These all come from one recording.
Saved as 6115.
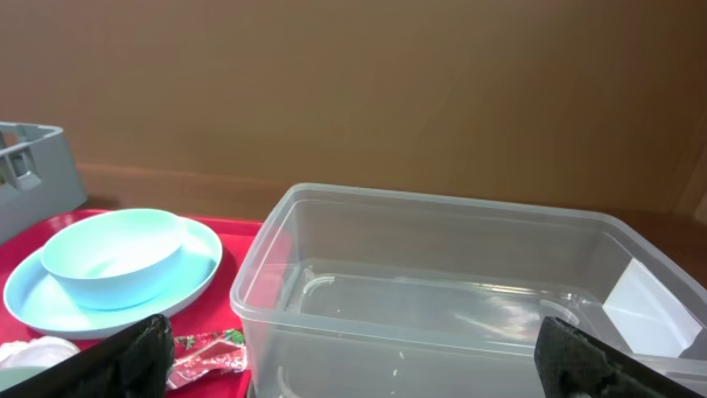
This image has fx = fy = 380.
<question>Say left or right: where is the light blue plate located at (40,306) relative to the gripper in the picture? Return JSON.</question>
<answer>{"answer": "left"}</answer>
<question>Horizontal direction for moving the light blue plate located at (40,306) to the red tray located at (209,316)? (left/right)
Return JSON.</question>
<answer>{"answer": "right"}</answer>
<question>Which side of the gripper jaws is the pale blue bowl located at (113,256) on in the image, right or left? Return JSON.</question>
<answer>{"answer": "left"}</answer>
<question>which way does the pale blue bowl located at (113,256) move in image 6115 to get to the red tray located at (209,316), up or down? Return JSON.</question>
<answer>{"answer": "down"}</answer>
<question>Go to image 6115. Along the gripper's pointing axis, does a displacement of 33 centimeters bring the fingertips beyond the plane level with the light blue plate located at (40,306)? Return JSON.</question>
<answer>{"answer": true}</answer>
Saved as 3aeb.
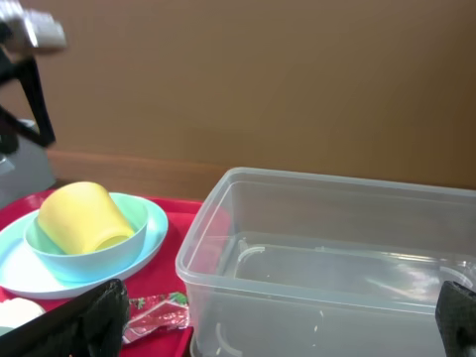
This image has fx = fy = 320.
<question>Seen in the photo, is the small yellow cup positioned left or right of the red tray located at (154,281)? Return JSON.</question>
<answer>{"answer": "left"}</answer>
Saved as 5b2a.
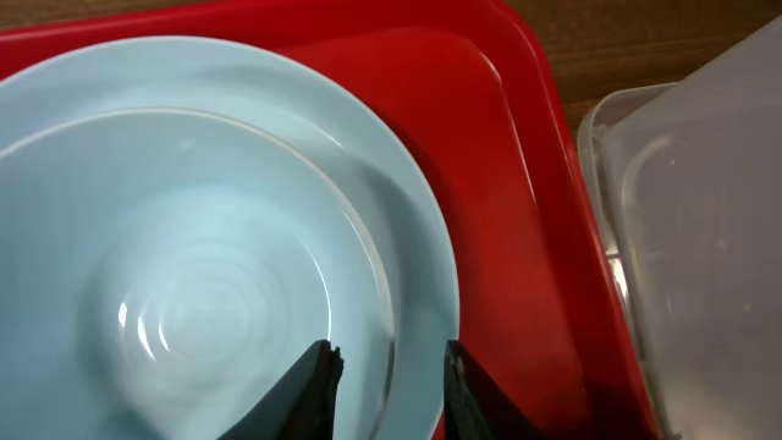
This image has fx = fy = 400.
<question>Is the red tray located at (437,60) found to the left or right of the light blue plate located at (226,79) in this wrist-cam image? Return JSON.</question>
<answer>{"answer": "right"}</answer>
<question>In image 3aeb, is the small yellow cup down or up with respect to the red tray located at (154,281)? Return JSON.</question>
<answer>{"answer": "up"}</answer>
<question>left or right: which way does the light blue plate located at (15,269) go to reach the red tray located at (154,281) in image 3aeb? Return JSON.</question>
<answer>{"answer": "right"}</answer>
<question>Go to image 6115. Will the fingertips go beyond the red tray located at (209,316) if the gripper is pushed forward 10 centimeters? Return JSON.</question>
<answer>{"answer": false}</answer>
